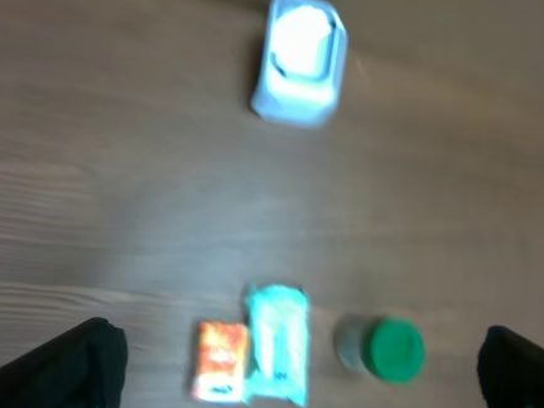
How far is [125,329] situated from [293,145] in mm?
287

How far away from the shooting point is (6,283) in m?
0.40

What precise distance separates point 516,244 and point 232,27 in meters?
0.53

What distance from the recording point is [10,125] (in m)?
0.43

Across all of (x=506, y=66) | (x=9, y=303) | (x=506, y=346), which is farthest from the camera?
(x=506, y=66)

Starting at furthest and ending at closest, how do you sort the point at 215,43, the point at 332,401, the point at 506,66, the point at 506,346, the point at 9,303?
the point at 506,66 → the point at 215,43 → the point at 332,401 → the point at 9,303 → the point at 506,346

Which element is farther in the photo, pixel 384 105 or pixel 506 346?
pixel 384 105

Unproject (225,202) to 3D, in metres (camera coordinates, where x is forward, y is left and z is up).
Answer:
(0.486, 0.054, 0.002)

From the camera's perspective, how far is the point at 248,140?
0.51 meters

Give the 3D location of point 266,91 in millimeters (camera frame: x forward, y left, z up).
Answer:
(474, 5, 130)

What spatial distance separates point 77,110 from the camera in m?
0.46

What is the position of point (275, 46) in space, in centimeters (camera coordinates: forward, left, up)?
(46.3, -0.5, 17.9)

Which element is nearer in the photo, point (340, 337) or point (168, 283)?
point (168, 283)

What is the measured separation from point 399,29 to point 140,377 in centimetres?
58.6

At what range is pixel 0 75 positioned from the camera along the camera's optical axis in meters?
0.44

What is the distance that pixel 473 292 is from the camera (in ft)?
1.88

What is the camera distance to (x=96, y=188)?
44.6cm

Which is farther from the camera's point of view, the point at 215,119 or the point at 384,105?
the point at 384,105

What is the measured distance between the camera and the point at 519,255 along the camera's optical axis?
2.011ft

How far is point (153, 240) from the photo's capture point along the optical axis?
1.485ft

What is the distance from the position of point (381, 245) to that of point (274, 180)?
169mm

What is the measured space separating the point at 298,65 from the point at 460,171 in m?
0.31

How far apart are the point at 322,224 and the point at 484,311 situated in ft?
0.91
